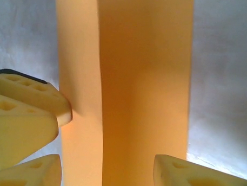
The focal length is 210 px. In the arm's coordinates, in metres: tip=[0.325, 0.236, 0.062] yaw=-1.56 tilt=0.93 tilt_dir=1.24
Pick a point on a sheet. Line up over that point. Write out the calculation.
Sheet: pixel (149, 88)
Spot straight below the gripper: (175, 135)
Offset right in the picture ≈ -0.021 m
Offset up in the picture ≈ 0.025 m
Picture right, in the arm's axes = (cos(yaw), sin(yaw)) = (cos(-1.56), sin(-1.56)) = (0.011, -1.000)
Picture up, in the arm's axes = (-sin(yaw), cos(yaw)) = (1.000, 0.011)
Move = offset right * picture right + offset up * picture up = -0.021 * (0.011, -1.000) + 0.025 * (1.000, 0.011) = (0.025, 0.021) m
Target = tip + move = (0.325, 0.236) + (0.025, 0.021) = (0.350, 0.257) m
Distance to move = sqrt(0.025^2 + 0.021^2) = 0.033 m
Already lined up (within 0.02 m)? 0.033 >= 0.02, so no
